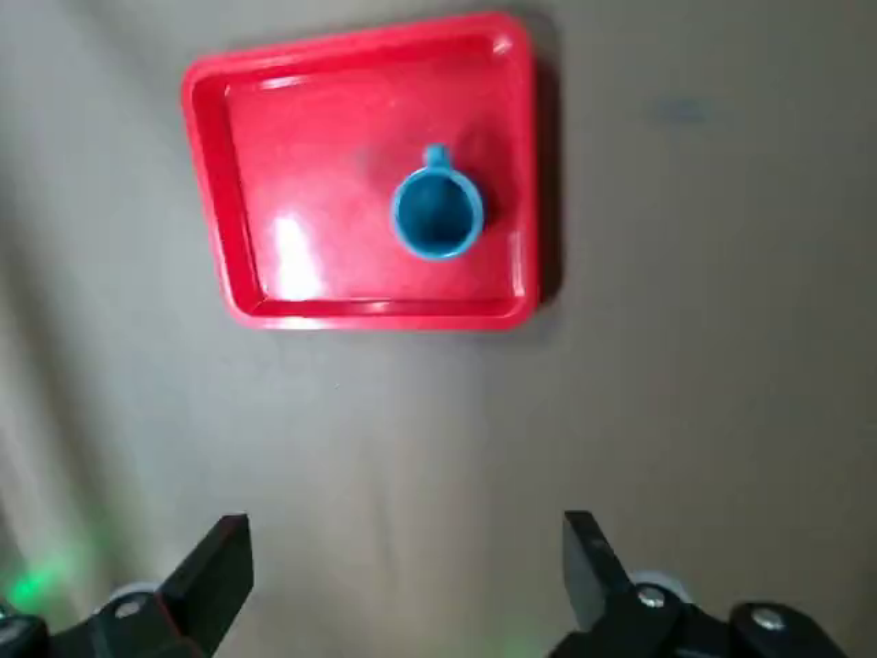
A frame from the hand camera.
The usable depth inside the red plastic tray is 0.032 meters.
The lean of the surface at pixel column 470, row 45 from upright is 20°.
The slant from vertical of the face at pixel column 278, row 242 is 89°.
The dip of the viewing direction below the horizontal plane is 66°.
